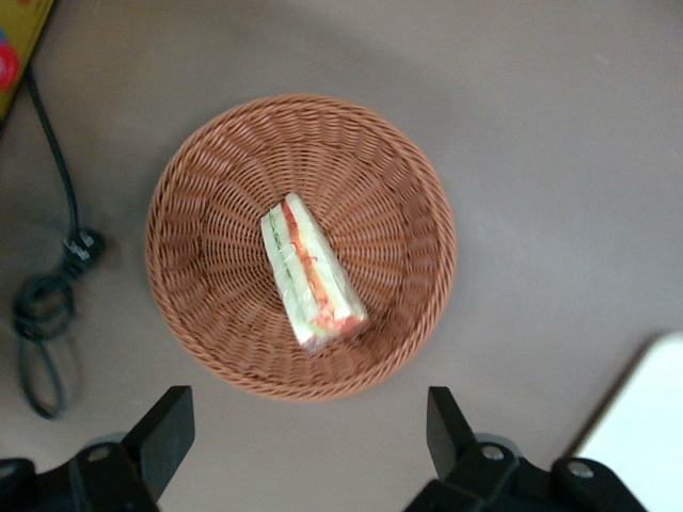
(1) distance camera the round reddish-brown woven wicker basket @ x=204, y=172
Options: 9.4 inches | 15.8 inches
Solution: 15.8 inches
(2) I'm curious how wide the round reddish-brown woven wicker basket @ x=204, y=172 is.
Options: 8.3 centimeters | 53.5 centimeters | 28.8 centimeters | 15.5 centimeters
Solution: 28.8 centimeters
